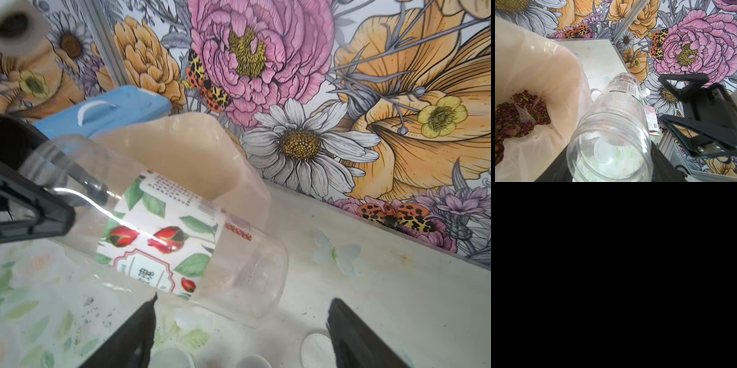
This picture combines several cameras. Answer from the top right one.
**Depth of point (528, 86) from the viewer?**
Approximately 253 millimeters.

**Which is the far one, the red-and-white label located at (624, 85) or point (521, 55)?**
Point (521, 55), by depth.

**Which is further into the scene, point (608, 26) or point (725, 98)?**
Point (608, 26) lies farther out.

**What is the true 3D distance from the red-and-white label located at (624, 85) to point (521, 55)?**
I'd say 191 millimeters.

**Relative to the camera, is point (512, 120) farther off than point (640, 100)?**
Yes

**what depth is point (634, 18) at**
Point (634, 18) sits about 644 millimeters away.

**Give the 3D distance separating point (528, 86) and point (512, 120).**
It's about 103 millimeters.

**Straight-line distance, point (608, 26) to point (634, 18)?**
Straight line: 173 millimeters.

